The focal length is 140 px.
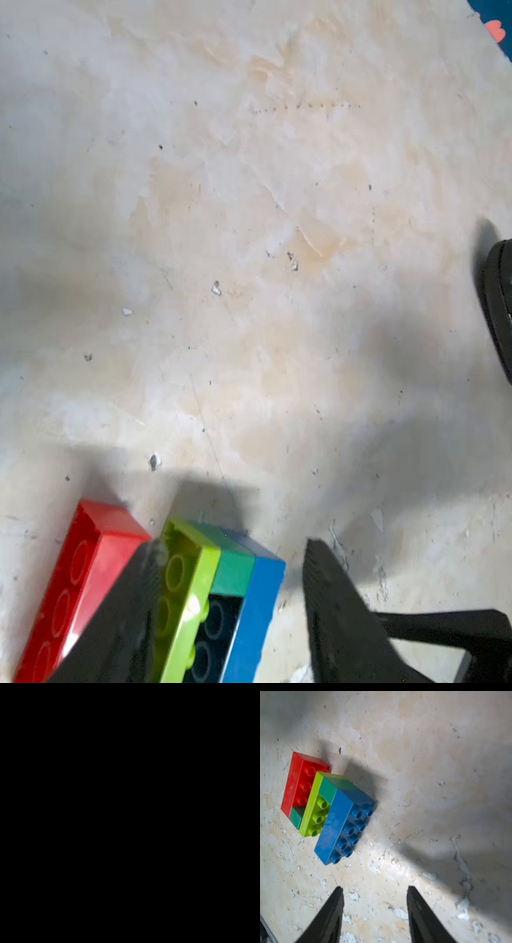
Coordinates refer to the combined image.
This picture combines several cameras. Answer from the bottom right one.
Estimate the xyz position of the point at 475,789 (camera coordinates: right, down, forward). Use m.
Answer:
(0.056, -0.016, 0.096)

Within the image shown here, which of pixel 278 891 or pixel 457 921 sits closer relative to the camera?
pixel 457 921

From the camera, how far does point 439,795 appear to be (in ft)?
0.346

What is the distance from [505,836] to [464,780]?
3.9 cm

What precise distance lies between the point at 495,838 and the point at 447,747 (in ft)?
0.204

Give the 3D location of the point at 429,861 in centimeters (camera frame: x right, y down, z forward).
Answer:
(3.3, 3.2, 11.4)

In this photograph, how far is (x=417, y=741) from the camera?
0.107m

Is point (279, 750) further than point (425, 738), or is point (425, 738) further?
point (279, 750)

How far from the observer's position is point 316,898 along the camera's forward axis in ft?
0.242

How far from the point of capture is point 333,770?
0.484ft

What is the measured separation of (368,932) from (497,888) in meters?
0.124

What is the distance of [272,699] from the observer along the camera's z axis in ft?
0.624

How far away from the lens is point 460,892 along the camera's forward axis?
10.7 cm

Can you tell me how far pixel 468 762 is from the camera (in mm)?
96

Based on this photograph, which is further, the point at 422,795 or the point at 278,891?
the point at 278,891

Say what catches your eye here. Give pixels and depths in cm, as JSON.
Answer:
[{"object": "blue brick", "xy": [335, 824], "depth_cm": 11.1}, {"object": "small dark green brick", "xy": [296, 819], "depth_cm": 13.6}]

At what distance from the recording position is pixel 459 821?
10.2 centimetres

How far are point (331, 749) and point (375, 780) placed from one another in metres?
0.066
